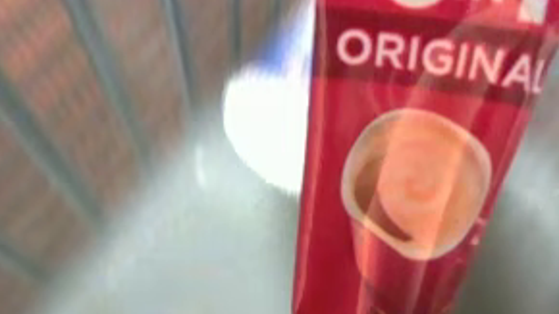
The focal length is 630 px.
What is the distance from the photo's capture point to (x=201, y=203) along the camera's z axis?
34.5cm

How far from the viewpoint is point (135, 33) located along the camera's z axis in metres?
0.234

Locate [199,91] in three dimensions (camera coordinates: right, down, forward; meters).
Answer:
(-0.038, -0.031, 0.313)

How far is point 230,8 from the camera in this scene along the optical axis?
288mm

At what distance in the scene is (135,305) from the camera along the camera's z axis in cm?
32.5

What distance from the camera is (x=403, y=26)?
6.8cm

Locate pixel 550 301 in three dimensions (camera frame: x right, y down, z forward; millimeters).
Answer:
(156, 83, 340)

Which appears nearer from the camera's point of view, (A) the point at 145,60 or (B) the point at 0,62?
(B) the point at 0,62

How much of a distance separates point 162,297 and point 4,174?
13.2 centimetres

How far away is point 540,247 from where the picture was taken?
0.356 metres

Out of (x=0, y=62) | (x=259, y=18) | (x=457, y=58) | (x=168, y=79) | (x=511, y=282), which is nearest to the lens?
(x=457, y=58)

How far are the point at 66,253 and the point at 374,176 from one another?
0.253 meters

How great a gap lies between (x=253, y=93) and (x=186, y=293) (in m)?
0.112

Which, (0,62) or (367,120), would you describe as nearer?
(367,120)

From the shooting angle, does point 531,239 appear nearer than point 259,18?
No

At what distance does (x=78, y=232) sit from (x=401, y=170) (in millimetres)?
251

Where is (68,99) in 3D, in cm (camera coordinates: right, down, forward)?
(-7.0, -1.9, 22.3)

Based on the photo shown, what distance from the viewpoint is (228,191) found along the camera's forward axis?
0.348 meters

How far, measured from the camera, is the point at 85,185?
10.70 inches

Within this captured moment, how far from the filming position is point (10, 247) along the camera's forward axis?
0.250m

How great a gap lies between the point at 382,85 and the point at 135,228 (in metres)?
0.280

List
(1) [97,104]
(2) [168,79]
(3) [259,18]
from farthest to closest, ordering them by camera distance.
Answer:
(3) [259,18] → (2) [168,79] → (1) [97,104]
